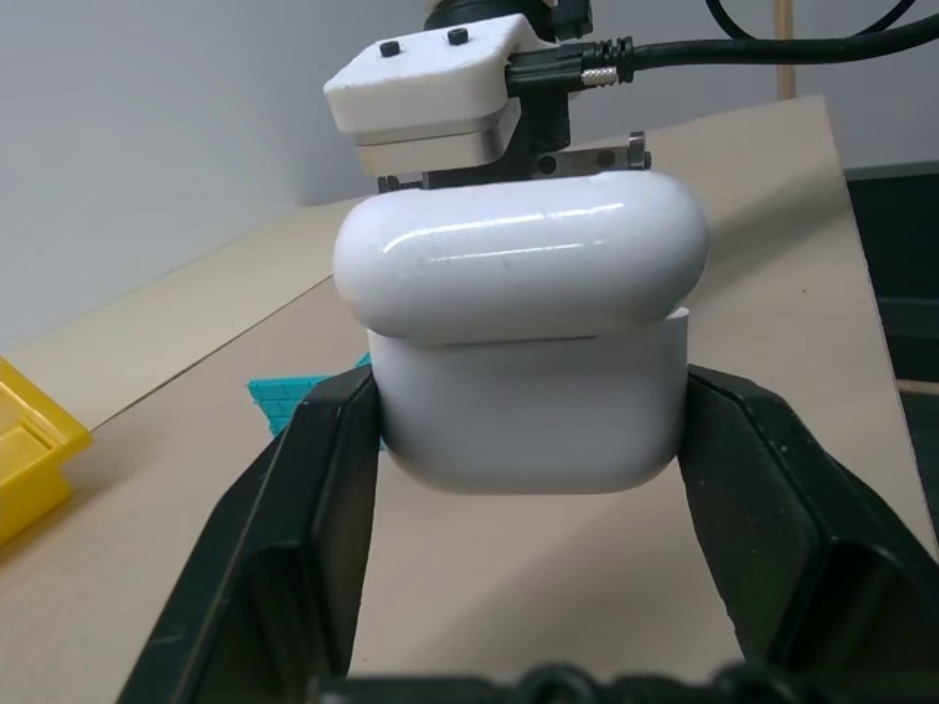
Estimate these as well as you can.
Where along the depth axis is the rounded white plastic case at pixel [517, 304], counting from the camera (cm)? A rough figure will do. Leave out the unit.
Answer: 7
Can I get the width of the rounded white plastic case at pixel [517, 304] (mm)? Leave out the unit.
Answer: 44
